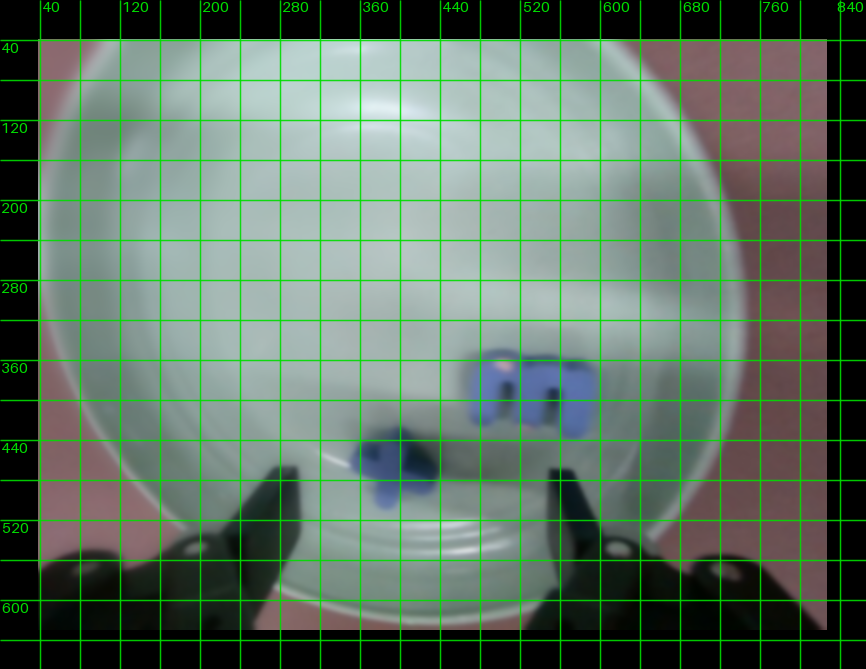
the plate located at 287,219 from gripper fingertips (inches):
3.8
